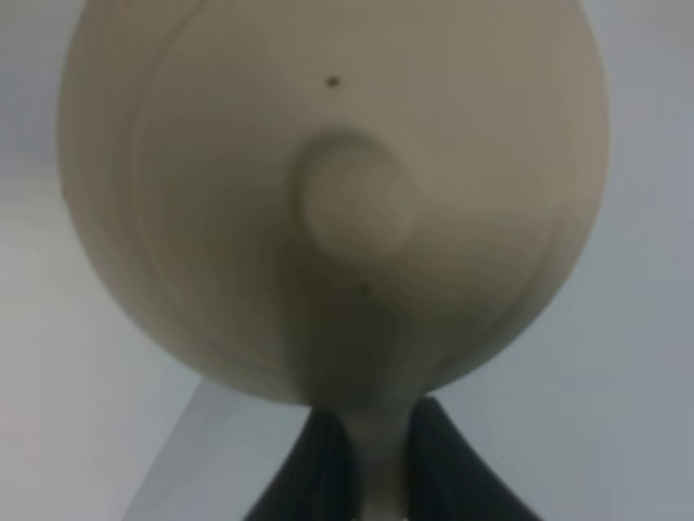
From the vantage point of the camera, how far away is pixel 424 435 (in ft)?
0.33

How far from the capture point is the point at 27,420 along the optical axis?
10.53 inches

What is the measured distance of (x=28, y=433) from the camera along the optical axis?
0.27 metres

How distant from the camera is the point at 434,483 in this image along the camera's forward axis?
3.45 inches

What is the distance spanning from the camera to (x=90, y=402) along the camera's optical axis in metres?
0.28

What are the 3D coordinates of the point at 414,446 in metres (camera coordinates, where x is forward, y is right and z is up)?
(0.100, 0.010, -0.028)

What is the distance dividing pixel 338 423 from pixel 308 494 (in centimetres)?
2.1

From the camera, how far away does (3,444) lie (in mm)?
270

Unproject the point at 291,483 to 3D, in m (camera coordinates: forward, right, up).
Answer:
(0.089, -0.008, -0.030)

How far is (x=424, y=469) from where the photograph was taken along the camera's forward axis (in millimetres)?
93

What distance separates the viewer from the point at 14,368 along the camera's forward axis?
0.797 ft
